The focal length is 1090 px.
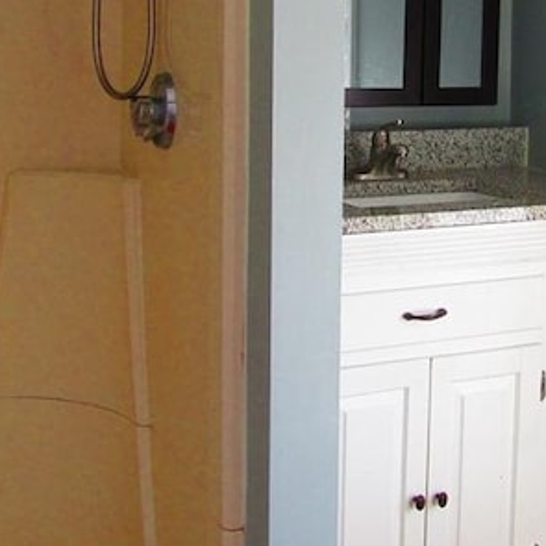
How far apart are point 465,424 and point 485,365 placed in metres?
0.12

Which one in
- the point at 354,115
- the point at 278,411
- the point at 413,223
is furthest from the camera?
the point at 354,115

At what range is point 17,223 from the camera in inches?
87.0

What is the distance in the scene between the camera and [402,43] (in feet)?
8.50

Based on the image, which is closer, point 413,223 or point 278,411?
point 278,411

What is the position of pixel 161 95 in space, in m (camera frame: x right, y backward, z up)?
(-0.19, -1.91, 0.31)

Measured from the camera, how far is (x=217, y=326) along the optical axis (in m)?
1.71

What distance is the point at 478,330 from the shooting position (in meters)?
2.14

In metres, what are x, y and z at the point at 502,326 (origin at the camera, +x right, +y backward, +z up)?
(0.46, -2.17, -0.11)

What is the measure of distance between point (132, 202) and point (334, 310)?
2.23 feet

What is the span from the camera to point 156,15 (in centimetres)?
200

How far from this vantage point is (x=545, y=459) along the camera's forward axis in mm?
2262

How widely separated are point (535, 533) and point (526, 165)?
38.0 inches

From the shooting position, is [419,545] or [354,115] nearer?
[419,545]

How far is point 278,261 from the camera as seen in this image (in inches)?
61.2

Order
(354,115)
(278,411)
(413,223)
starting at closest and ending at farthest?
(278,411) → (413,223) → (354,115)

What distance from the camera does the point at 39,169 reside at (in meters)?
2.23

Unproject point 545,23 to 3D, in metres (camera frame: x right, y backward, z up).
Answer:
(0.69, -2.67, 0.63)

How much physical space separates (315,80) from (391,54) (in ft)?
3.63

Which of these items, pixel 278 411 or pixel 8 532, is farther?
pixel 8 532

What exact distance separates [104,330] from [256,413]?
0.64 metres

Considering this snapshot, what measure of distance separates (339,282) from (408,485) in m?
0.68

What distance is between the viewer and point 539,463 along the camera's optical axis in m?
2.26
